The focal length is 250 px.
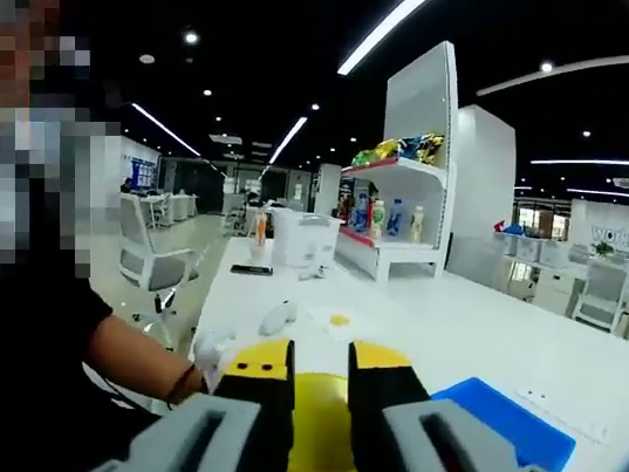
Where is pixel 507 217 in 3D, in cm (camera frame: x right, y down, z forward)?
(262.8, -22.2, 262.6)

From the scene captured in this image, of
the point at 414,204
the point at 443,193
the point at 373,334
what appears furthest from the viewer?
the point at 414,204

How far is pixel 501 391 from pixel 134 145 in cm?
765.7

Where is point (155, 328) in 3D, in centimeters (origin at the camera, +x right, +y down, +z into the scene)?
(-121.8, 71.7, 151.2)

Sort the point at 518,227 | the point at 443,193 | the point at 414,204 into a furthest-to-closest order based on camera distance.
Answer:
1. the point at 518,227
2. the point at 414,204
3. the point at 443,193

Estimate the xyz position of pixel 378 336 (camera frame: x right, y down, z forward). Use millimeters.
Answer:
(155, 249, 560)

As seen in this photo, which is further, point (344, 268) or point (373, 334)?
point (344, 268)

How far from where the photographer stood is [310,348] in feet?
1.617

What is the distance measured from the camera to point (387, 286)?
0.956 m

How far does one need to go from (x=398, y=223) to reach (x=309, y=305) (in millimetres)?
828

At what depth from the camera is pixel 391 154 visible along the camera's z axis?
1082 mm

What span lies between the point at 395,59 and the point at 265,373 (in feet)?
10.539

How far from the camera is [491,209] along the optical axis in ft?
8.159

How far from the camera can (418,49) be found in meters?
1.972

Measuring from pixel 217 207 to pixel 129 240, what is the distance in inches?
218.96

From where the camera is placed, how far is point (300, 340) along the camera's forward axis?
52.3 centimetres

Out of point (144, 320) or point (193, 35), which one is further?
point (193, 35)

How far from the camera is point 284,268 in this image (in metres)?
1.083

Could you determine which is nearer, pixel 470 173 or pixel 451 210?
pixel 451 210

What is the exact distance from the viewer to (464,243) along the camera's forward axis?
6.211 ft

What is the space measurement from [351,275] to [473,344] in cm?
63.5

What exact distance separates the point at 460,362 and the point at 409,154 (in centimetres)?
92.8

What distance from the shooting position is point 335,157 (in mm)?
5820
